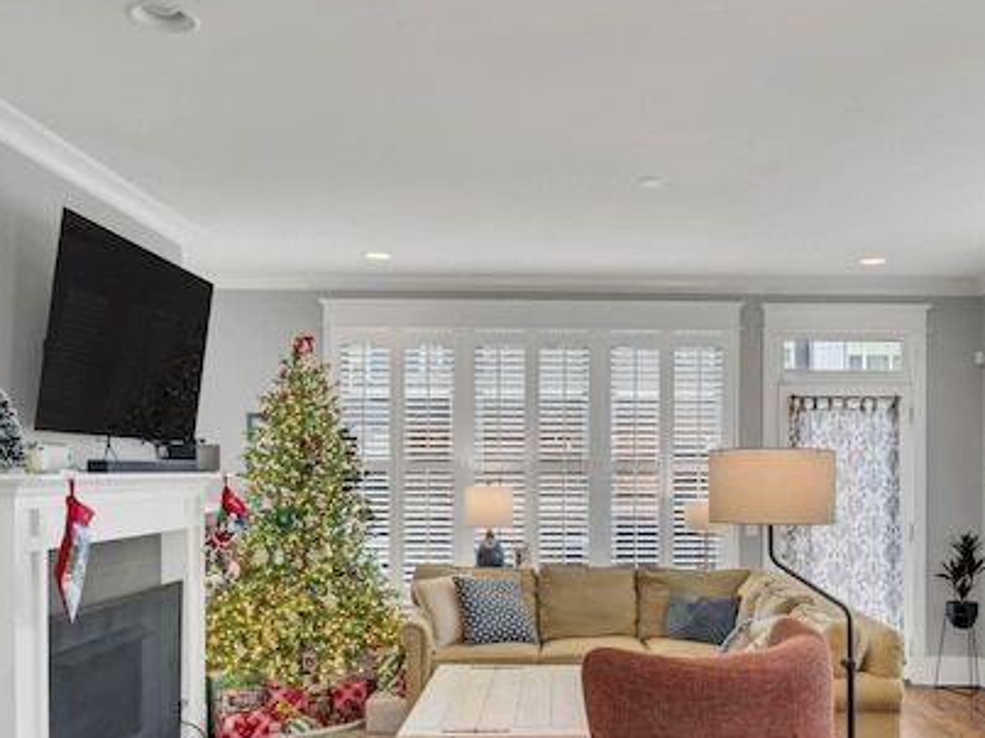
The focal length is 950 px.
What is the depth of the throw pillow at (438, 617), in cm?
536.7
